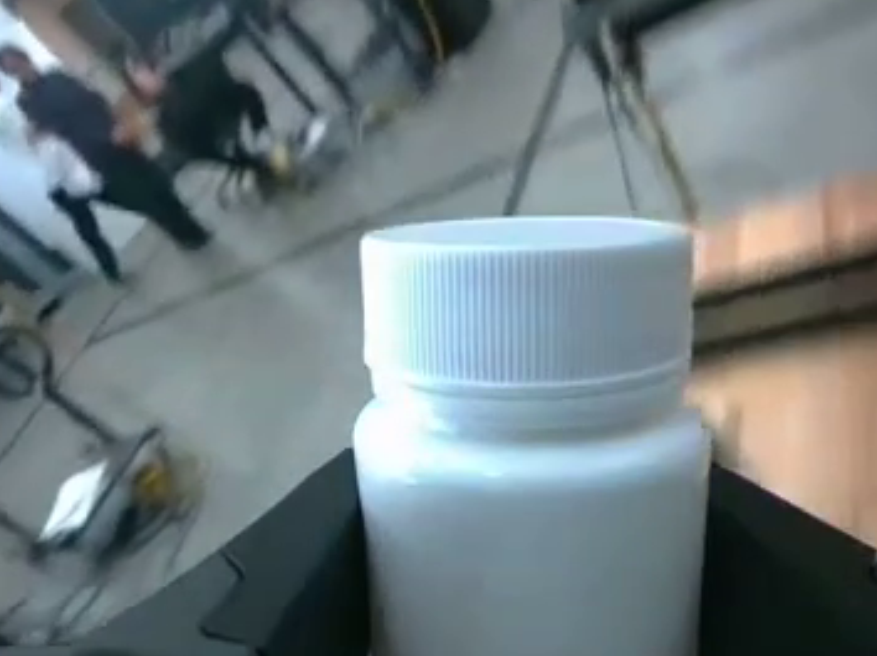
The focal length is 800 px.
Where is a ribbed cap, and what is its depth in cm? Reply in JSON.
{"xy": [523, 305], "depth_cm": 7.3}
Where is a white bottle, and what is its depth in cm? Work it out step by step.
Location: (528, 429)
Endpoints: (362, 501), (704, 501)
Span in the image = 704 - 362 = 342 px
Physical span ≈ 3.5 cm
Distance = focal length * physical span / span in the image = 800 * 3.5 / 342 = 8.2 cm
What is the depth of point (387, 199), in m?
3.780
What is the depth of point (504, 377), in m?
0.075
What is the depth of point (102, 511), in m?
2.699
